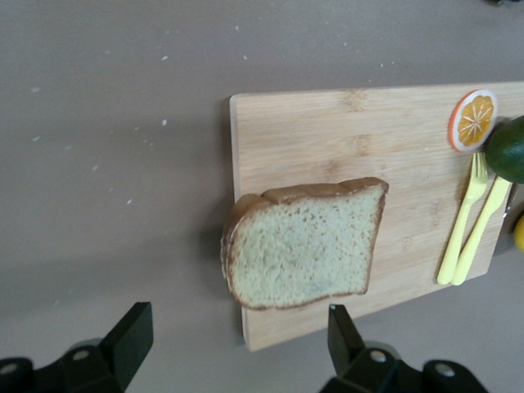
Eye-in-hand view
1. Which way should you move, and how far in each direction, so you point directly at the speckled light-brown bread slice? Roughly is fine.
Right by 5 centimetres, up by 1 centimetre.
2. Horizontal and vertical move so the jaws point at the pale wooden cutting board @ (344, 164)? Roughly is fine.
Right by 8 centimetres, up by 8 centimetres.
3. How far does the TCP still need to travel forward to reach the level of the pale wooden cutting board? Roughly is fine.
About 11 centimetres.
4. What's the approach distance from the fingertips to the speckled light-brown bread slice? Roughly is fine.
About 10 centimetres.
